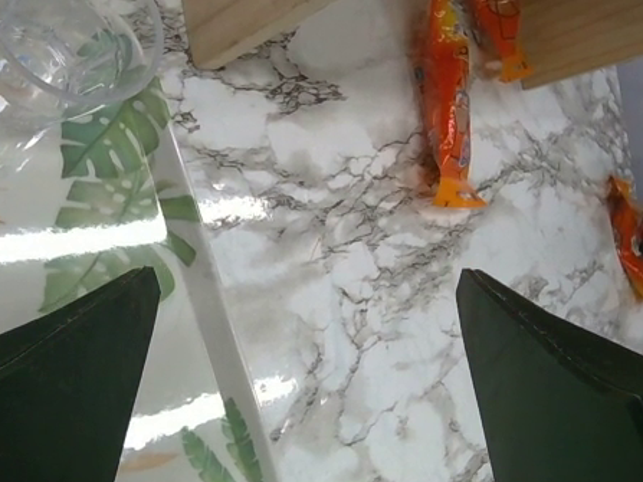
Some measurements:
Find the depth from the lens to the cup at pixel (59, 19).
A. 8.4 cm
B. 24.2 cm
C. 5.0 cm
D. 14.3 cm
B
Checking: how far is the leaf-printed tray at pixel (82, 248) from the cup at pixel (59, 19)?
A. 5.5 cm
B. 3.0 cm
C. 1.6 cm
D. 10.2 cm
D
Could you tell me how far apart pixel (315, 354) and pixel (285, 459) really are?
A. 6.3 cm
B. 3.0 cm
A
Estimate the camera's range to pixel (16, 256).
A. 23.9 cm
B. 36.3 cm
A
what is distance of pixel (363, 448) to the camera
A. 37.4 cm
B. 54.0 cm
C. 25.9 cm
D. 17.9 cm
A
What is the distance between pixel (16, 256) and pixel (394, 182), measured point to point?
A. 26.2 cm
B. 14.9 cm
A
